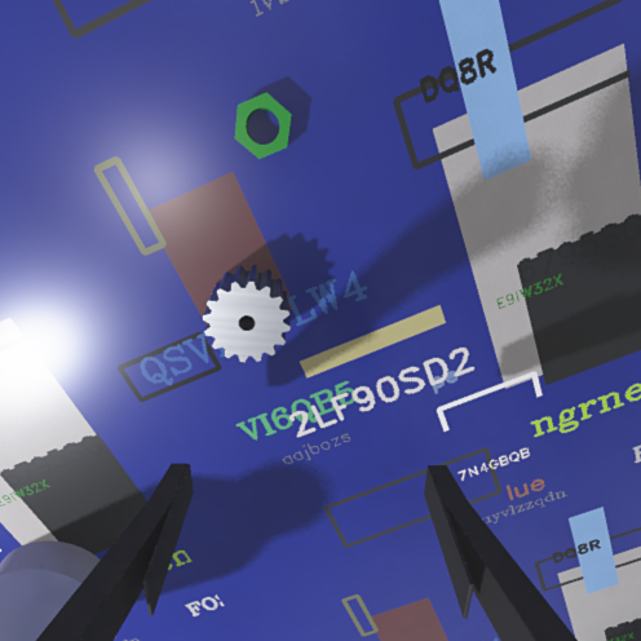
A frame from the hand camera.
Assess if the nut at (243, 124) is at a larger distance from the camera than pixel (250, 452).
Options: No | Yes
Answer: No
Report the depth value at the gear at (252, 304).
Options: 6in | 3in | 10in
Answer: 6in
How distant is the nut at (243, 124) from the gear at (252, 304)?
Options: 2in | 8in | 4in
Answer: 2in
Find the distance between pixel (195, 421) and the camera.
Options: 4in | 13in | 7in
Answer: 7in
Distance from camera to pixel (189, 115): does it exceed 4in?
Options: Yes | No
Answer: Yes
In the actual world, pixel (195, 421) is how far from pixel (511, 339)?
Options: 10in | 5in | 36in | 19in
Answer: 5in
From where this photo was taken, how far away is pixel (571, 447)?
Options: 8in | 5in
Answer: 8in
